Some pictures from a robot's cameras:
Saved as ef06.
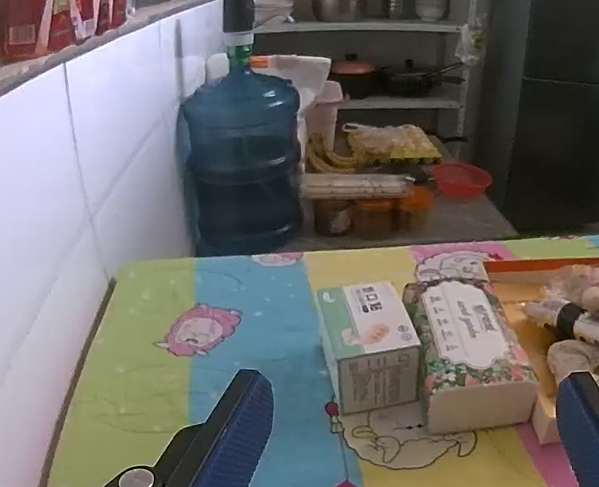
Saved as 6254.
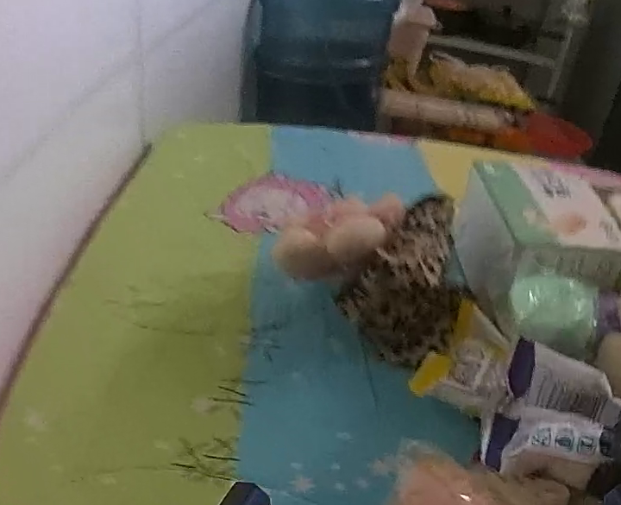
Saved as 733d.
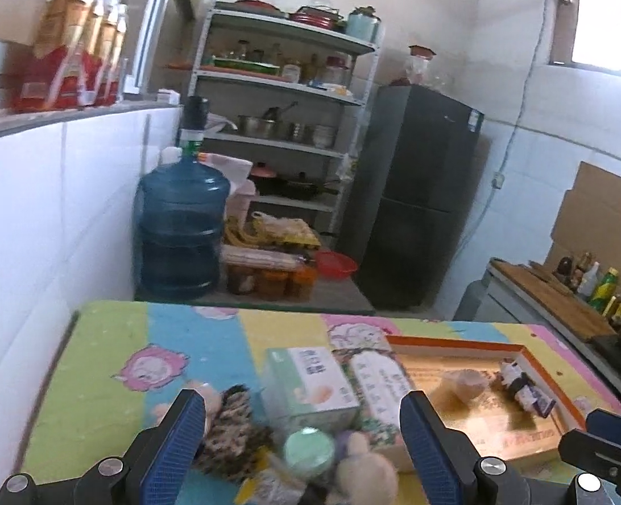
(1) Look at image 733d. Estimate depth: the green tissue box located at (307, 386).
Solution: 298 mm
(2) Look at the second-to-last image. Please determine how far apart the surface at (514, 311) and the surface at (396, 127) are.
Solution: 922 mm
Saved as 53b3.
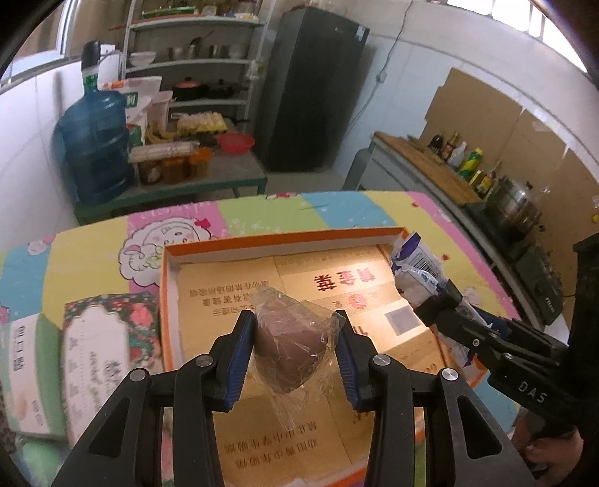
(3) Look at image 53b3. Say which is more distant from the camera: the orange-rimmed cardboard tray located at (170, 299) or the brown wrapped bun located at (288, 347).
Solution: the orange-rimmed cardboard tray
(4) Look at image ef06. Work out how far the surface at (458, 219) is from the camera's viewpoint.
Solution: 1282 mm
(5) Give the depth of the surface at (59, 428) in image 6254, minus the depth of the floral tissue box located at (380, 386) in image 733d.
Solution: -106 mm
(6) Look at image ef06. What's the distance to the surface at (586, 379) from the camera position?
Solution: 99 mm
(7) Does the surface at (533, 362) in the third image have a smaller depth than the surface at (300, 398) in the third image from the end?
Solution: no
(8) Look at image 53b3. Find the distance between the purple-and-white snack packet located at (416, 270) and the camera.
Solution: 158 mm
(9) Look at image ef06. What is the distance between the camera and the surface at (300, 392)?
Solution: 424 mm
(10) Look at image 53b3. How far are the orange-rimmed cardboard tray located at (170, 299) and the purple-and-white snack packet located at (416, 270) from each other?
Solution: 201 mm
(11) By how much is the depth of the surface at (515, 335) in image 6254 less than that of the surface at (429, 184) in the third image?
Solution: 1894 mm
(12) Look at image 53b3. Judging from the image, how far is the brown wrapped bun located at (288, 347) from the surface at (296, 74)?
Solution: 1809 mm
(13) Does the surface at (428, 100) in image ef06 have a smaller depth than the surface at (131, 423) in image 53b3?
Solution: no
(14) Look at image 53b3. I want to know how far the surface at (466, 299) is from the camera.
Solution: 286 mm
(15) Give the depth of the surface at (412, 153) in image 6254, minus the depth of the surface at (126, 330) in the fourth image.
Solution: 341 mm
